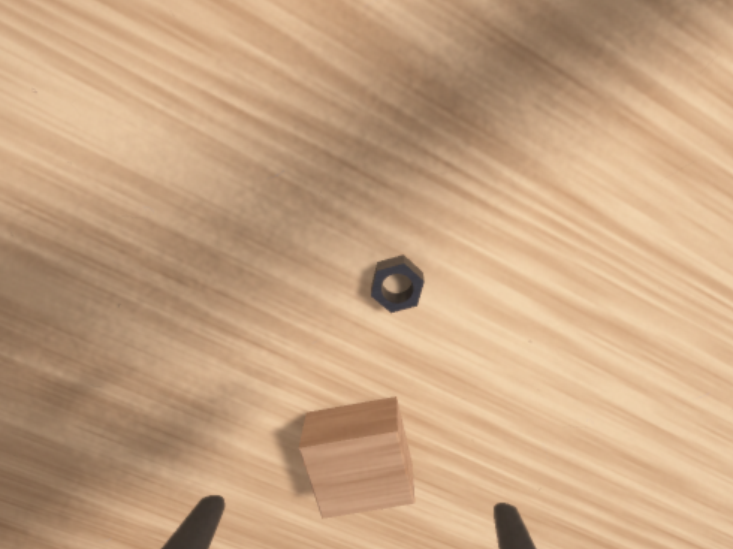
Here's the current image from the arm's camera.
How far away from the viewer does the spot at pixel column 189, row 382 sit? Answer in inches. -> That's 9.9 inches.
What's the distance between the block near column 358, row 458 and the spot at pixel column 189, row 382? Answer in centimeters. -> That's roughly 8.3 centimeters.
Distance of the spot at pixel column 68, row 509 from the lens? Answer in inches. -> The depth is 11.1 inches.
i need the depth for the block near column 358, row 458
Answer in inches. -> About 9.2 inches.
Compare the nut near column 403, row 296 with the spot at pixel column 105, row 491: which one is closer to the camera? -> The nut near column 403, row 296 is closer.
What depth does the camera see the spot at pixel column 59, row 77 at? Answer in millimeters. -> It's 206 millimeters away.
